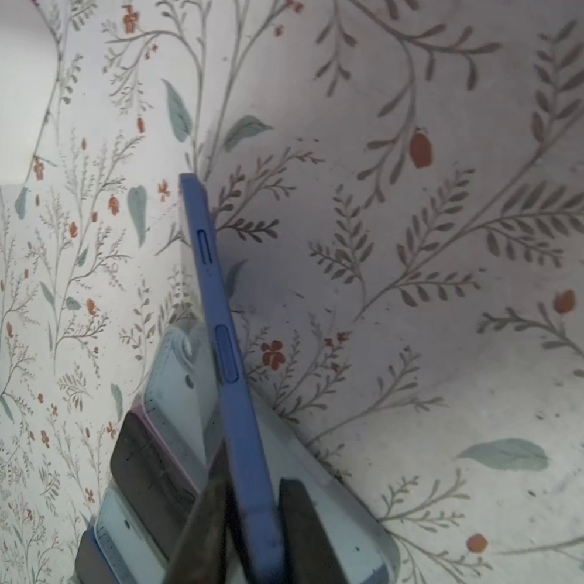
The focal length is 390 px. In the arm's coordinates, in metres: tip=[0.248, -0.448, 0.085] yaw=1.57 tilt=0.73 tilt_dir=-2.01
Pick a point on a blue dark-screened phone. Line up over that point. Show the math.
Blue dark-screened phone: pixel (260, 528)
Where the gripper would land: (374, 386)
Offset right in the picture ≈ 0.014 m (as if seen from straight overhead; perspective puts the point's pixel left of the landing spot)
Offset up in the picture ≈ 0.011 m (as if seen from straight overhead; perspective puts the point's pixel below the landing spot)
Picture right, in the arm's axes = (cos(yaw), sin(yaw)) = (cos(1.57), sin(1.57)) = (0.001, 1.000)
Picture up, in the arm's axes = (-sin(yaw), cos(yaw)) = (-1.000, 0.001)
Move = offset right · picture right + offset up · picture up = 0.014 · (0.001, 1.000) + 0.011 · (-1.000, 0.001) = (-0.011, 0.014) m
Target = tip + move = (0.248, -0.448) + (-0.011, 0.014) = (0.237, -0.434) m
Distance to move = √((-0.011)² + 0.014²) = 0.018 m
Lined up before the move (within 0.02 m)? 0.018 < 0.02, so yes
